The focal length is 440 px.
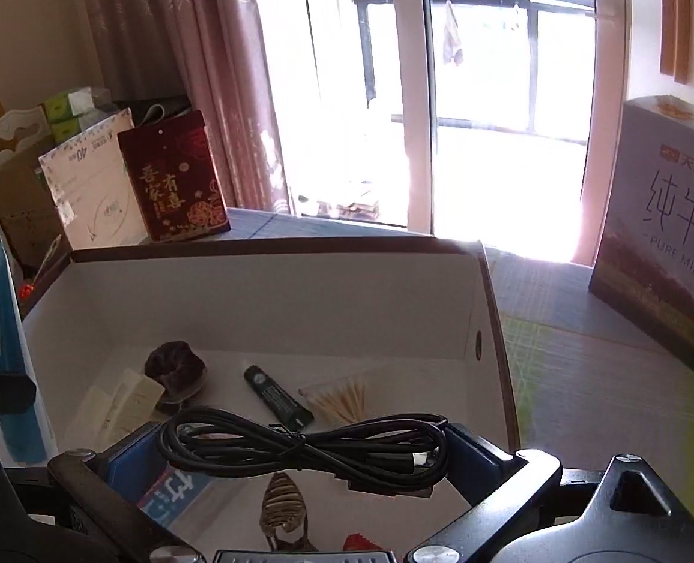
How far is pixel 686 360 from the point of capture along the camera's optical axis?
1.083 feet

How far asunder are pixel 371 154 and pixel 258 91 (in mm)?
1038

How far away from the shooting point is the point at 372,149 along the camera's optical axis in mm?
2347

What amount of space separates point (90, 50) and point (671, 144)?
2.063 m

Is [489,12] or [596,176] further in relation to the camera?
[489,12]

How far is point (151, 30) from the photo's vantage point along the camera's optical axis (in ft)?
4.569

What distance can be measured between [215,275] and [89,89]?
119.0cm

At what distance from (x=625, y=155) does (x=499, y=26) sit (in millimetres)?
2607

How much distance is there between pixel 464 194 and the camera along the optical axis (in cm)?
175.9

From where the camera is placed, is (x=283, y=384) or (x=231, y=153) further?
(x=231, y=153)

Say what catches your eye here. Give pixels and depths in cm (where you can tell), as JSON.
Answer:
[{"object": "striped hair clip", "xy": [284, 509], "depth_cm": 23.9}, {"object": "coiled black cable", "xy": [305, 449]}, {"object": "dark red gift bag", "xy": [176, 178], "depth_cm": 50.1}, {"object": "small dark green tube", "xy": [278, 395], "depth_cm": 33.7}, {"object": "dark scrunchie", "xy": [176, 364], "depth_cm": 33.4}]

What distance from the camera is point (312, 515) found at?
26.5 centimetres

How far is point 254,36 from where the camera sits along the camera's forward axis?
1.286 meters

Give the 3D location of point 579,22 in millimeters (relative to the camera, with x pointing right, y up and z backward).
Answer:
(1434, 1590, -2124)

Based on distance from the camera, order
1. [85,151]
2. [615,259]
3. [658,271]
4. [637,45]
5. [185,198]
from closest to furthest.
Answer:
1. [658,271]
2. [615,259]
3. [185,198]
4. [637,45]
5. [85,151]

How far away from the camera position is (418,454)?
0.125 m

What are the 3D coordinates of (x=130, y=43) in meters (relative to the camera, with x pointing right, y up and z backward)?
(-0.832, 0.983, -1.466)

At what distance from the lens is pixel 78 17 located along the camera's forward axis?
1.453 meters
